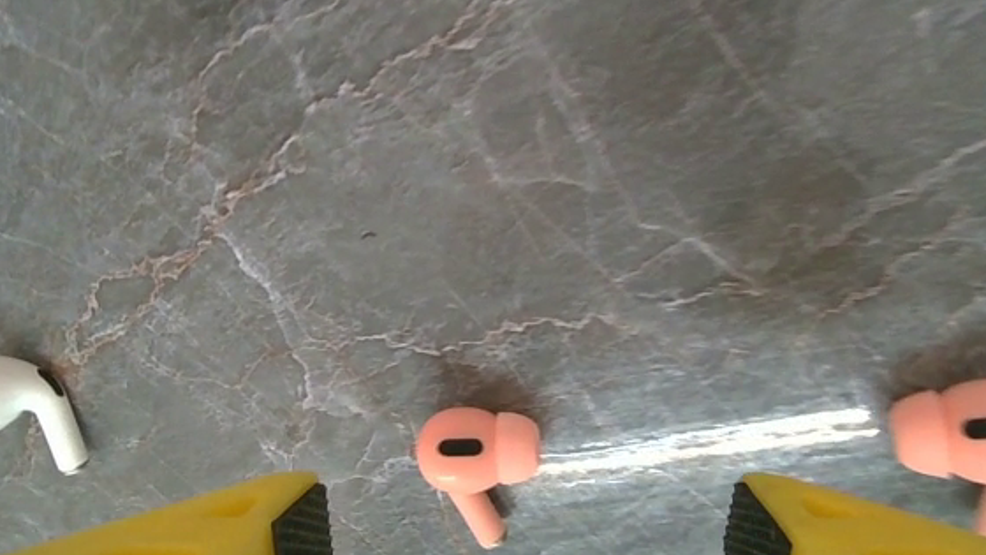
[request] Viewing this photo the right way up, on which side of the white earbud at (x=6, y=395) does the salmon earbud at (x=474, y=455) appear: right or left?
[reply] Right.
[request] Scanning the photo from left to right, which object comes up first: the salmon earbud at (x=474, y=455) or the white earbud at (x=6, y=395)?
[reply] The white earbud.
